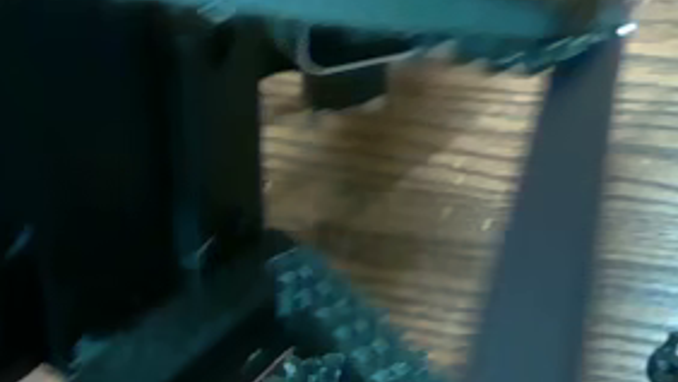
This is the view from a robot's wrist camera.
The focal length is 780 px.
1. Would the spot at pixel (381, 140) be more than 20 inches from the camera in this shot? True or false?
false
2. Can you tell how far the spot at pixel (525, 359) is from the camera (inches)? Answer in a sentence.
The distance from the camera to the spot at pixel (525, 359) is 2.6 inches.
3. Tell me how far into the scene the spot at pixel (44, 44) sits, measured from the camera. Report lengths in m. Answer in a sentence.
The distance between the lens and the spot at pixel (44, 44) is 0.121 metres.
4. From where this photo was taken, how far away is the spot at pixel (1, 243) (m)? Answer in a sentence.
In camera coordinates, the spot at pixel (1, 243) has a depth of 0.128 metres.
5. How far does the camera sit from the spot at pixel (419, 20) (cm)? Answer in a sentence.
The spot at pixel (419, 20) sits 7.9 centimetres from the camera.
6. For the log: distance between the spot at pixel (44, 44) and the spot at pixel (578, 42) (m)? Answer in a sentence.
The segment joining the spot at pixel (44, 44) and the spot at pixel (578, 42) has a length of 0.079 metres.
